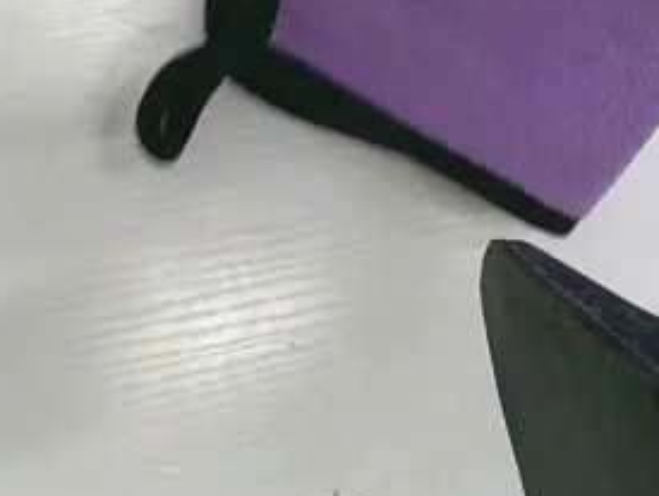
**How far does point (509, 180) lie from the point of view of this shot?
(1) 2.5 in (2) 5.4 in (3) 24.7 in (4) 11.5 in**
(4) 11.5 in

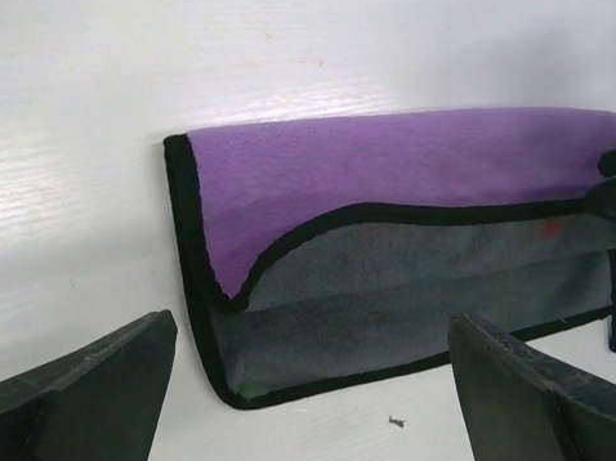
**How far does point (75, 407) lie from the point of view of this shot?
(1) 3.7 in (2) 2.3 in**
(1) 3.7 in

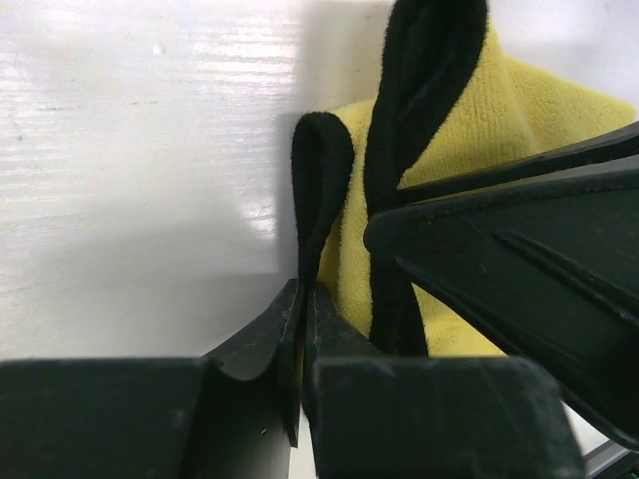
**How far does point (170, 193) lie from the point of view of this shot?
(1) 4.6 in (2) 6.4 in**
(1) 4.6 in

